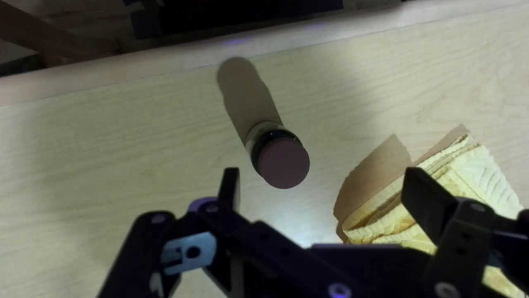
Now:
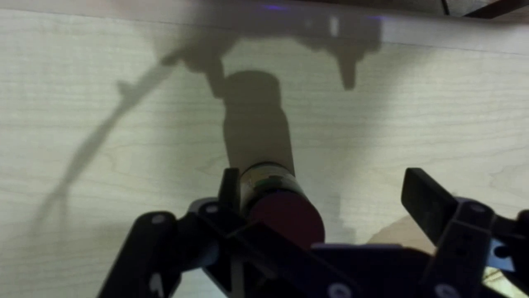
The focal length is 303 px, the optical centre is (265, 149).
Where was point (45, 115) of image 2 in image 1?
[98, 159]
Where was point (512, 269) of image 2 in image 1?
on the gripper
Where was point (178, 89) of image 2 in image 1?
[182, 116]
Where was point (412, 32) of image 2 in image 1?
[331, 32]
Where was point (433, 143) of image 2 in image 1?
[368, 103]
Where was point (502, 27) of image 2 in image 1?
[393, 10]
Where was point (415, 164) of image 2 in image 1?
[360, 121]
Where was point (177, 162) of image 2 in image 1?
[195, 166]
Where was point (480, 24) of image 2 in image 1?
[377, 12]
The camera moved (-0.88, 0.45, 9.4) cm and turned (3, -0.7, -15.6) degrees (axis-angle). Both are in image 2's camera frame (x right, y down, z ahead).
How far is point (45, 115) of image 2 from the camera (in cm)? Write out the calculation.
Same point in image 1: (98, 159)
Lens distortion: small
Corrected for the turn = (98, 159) rotated by (-3, 0.7, 15.6) degrees = (104, 130)
Parallax in x = 104 - 45 = 59 px
Pixels from centre = 104 - 265 = -161 px
Depth = (focal length × move right - pixels from centre × move ahead) / parallax = (303 × (-0.88) - (-161) × 9.4) / 59 = (-266.64 - (-1513.4)) / 59 = 1246.76 / 59 = 21.1 cm
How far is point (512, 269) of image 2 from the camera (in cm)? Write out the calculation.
Same point in image 1: it moves with the camera, so can't triangulate
Depth ≈ 11.4 cm
